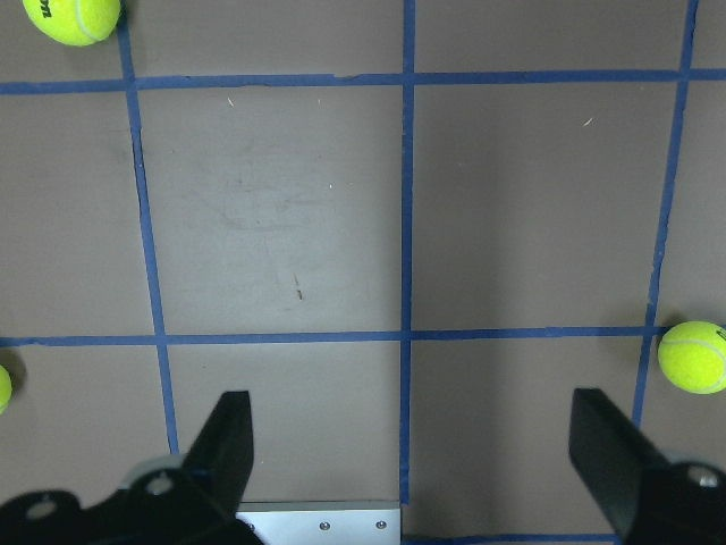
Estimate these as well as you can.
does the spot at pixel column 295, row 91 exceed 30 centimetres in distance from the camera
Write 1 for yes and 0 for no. 1
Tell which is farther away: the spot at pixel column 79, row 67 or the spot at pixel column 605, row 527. The spot at pixel column 605, row 527.
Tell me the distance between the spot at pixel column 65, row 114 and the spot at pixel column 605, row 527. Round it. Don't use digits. Sixty-eight centimetres.
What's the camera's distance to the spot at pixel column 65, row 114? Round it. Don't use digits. Forty-six centimetres.
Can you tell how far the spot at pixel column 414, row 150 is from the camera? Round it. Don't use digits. Forty-seven centimetres.
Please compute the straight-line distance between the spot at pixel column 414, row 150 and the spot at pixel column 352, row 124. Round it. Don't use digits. Six centimetres.
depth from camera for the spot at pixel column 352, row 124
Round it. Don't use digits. Forty-seven centimetres.
